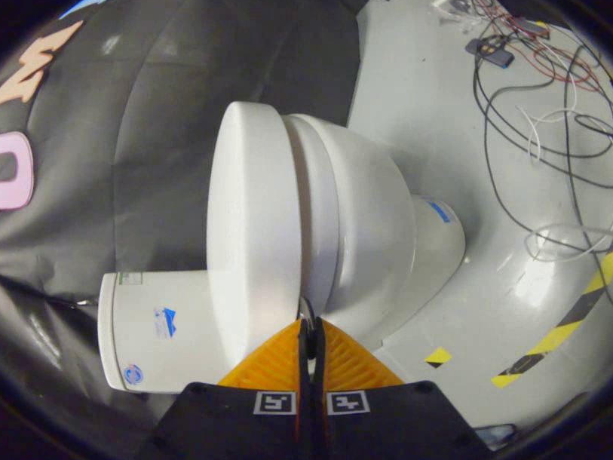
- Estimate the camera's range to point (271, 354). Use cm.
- Approx. 10.1 centimeters
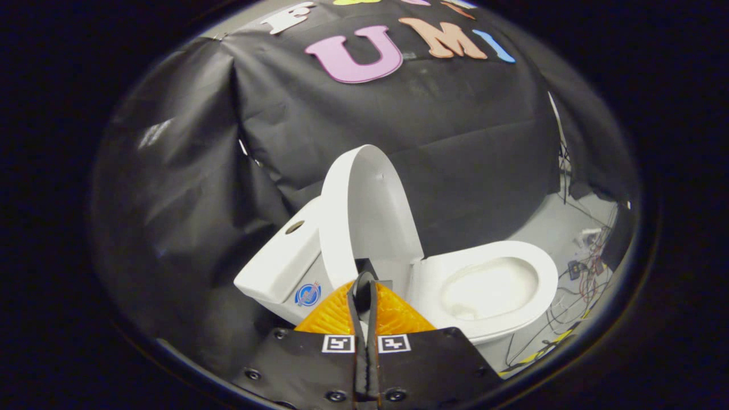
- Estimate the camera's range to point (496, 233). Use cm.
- Approx. 65.6 centimeters
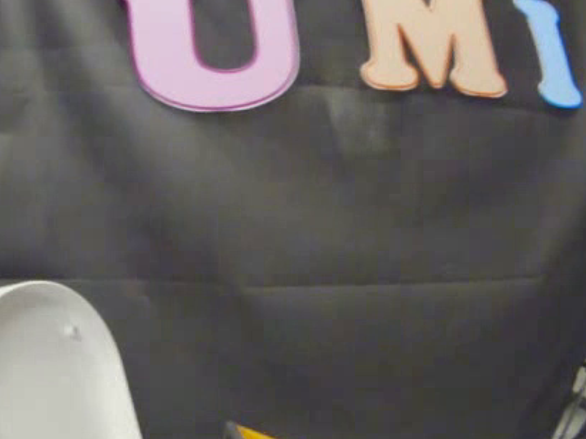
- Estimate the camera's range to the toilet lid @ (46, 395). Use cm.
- Approx. 42.3 centimeters
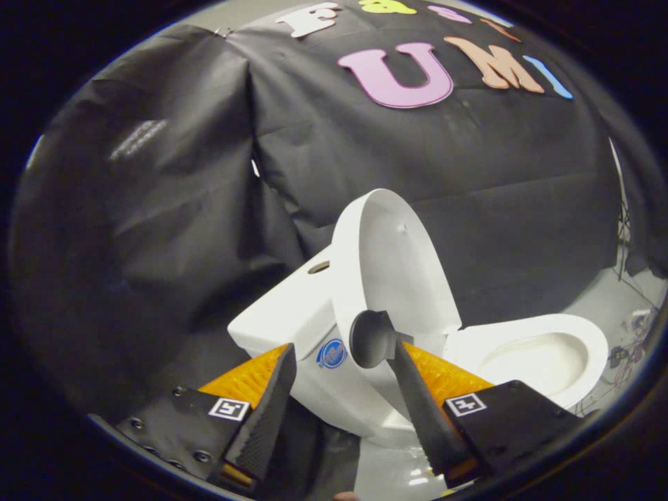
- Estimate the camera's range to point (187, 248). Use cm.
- Approx. 33.4 centimeters
